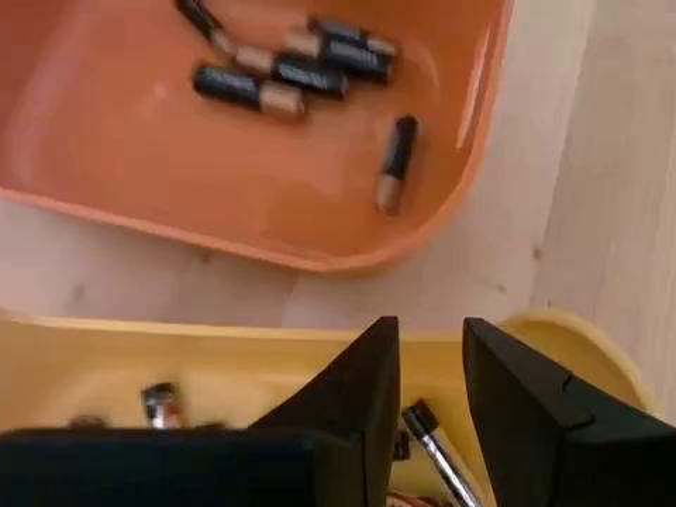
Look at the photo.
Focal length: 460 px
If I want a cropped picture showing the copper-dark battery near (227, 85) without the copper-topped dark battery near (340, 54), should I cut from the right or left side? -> right
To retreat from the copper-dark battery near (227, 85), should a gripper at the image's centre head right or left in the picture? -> right
